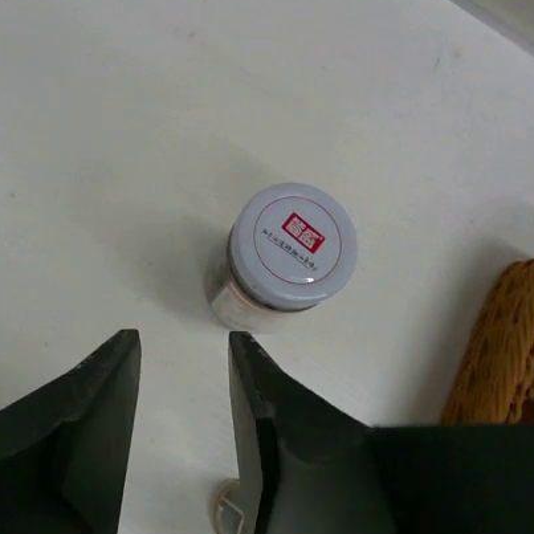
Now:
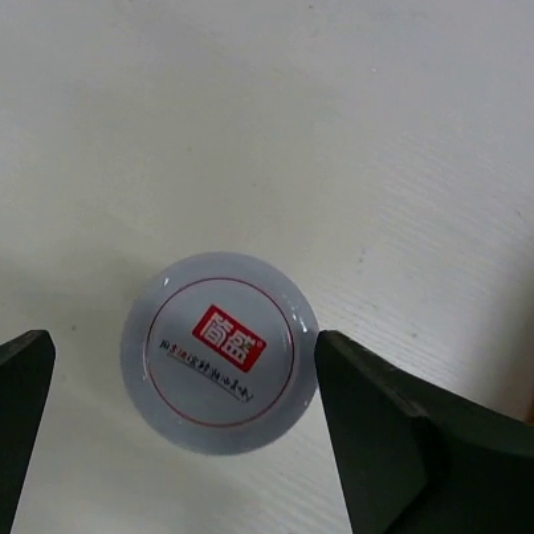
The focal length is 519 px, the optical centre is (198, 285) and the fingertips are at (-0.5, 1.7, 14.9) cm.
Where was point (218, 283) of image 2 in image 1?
[297, 200]
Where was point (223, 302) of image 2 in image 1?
[300, 212]
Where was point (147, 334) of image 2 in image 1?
[254, 224]
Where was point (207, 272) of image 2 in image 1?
[290, 193]
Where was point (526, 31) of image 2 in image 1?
[462, 102]
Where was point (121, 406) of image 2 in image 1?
[184, 322]
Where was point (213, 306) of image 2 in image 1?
[294, 213]
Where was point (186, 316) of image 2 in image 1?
[277, 216]
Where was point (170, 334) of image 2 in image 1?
[268, 226]
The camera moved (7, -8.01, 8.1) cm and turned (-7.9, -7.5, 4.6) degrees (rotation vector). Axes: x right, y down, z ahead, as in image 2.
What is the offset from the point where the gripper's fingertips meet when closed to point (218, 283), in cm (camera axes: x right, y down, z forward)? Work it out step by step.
In image 1: (297, 200)
Lens distortion: small
Corrected for the turn = (297, 200) rotated by (7.9, 7.5, -4.6) degrees = (364, 109)
Disparity in y = 109 - 283 = -174 px
Pixels from centre = 109 - 285 = -176 px
Depth = (focal length * move down - pixels from centre * move ahead) / disparity = (519 * (-8.01) - (-176) * 8.1) / (-174) = (-4157.19 - (-1425.6)) / (-174) = -2731.59 / (-174) = 15.7 cm
Right of the camera = (x - centre x) * depth / focal length = (218 - 198) * 15.7 / 519 = 0.6 cm
Down from the camera = (y - centre y) * depth / focal length = (283 - 285) * 15.7 / 519 = -0.1 cm
Offset = (right, down, depth) - fingertips = (0.6, -0.1, 15.7) - (-0.5, 1.7, 14.9) = (1.1, -1.8, 0.8) cm
Would the fingertips close on that exact spot? no
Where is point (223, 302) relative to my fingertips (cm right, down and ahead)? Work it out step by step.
In image 1: (300, 212)
Lens distortion: small
Corrected for the turn = (300, 212) rotated by (7.9, 7.5, -4.6) degrees = (368, 122)
Disparity in y = 122 - 302 = -180 px
Pixels from centre = 122 - 285 = -163 px
Depth = (focal length * move down - pixels from centre * move ahead) / disparity = (519 * (-8.01) - (-163) * 8.1) / (-180) = (-4157.19 - (-1320.3)) / (-180) = -2836.89 / (-180) = 15.8 cm
Right of the camera = (x - centre x) * depth / focal length = (223 - 198) * 15.8 / 519 = 0.8 cm
Down from the camera = (y - centre y) * depth / focal length = (302 - 285) * 15.8 / 519 = 0.5 cm
Offset = (right, down, depth) - fingertips = (0.8, 0.5, 15.8) - (-0.5, 1.7, 14.9) = (1.3, -1.2, 0.9) cm
Would the fingertips close on that exact spot? maybe
